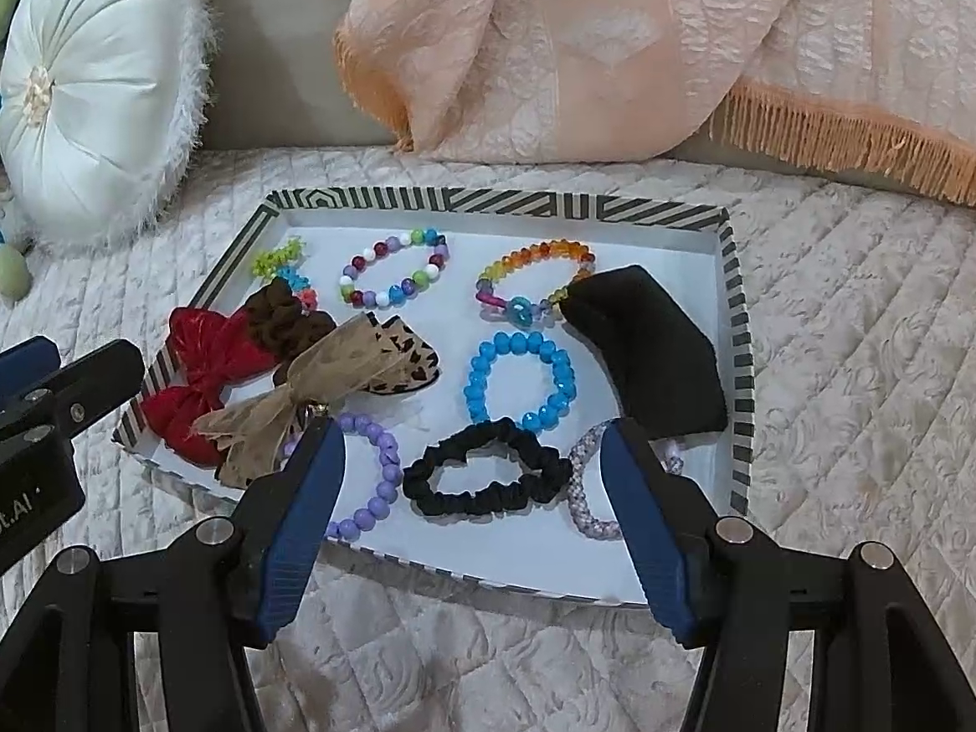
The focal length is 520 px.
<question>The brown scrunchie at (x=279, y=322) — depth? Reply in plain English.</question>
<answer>Roughly 27.8 cm from the viewpoint.</answer>
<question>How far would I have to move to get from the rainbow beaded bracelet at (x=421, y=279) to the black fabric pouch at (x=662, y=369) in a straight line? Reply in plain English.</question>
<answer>Straight line: 16.1 cm.</answer>
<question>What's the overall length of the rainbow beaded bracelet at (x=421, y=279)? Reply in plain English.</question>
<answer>Somewhere around 7.8 cm.</answer>
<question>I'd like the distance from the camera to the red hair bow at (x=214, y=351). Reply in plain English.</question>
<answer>Roughly 29.4 cm from the viewpoint.</answer>
